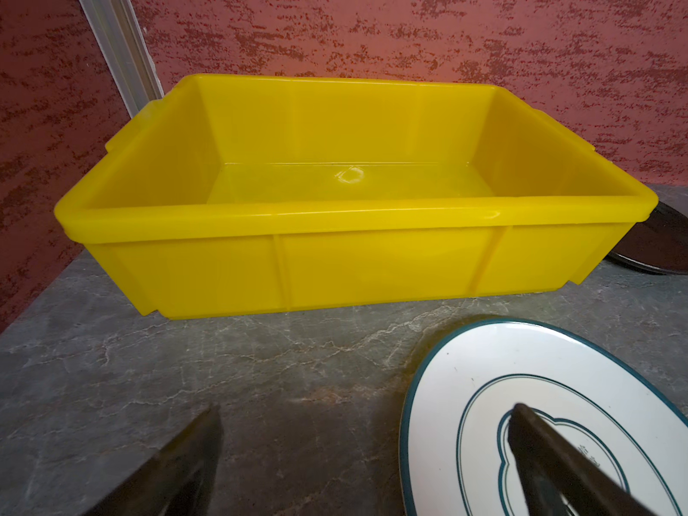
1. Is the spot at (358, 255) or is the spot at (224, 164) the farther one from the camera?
The spot at (224, 164) is farther.
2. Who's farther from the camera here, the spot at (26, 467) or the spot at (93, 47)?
That's the spot at (93, 47).
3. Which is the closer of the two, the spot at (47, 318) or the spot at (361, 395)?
The spot at (361, 395) is closer to the camera.
